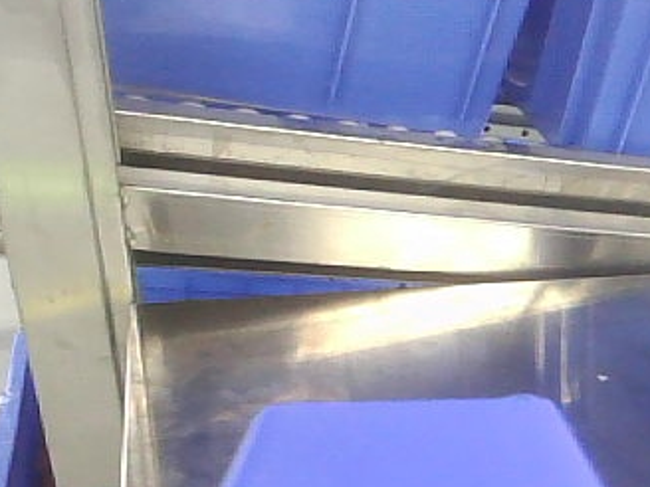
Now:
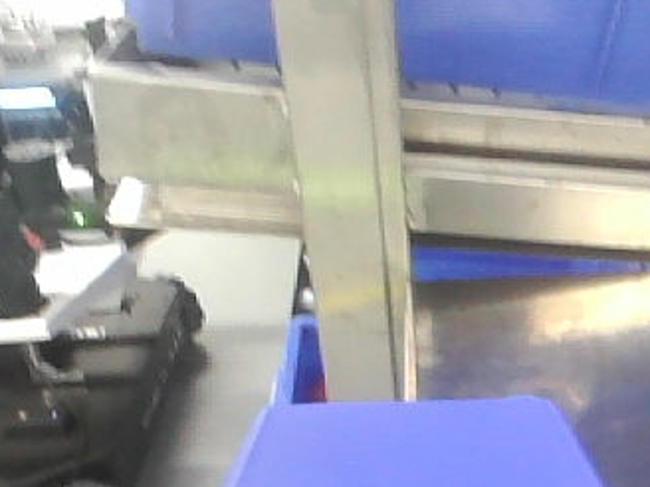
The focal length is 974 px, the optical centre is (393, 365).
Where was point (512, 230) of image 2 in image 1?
[244, 250]
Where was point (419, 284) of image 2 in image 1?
[144, 307]
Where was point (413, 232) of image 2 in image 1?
[134, 251]
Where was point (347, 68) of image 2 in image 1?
[47, 71]
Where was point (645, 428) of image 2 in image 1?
hidden
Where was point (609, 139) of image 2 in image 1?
[344, 155]
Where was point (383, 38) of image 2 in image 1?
[87, 40]
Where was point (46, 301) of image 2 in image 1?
out of view
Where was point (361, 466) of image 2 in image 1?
moved
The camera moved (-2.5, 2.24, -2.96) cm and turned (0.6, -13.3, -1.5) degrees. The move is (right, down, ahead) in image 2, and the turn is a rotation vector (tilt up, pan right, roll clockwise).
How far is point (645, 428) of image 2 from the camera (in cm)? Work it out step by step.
Match in image 1: hidden, so can't triangulate
Depth ≈ 49.3 cm
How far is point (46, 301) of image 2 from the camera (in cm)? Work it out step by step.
Match in image 1: out of view, so can't triangulate
Depth ≈ 130.2 cm
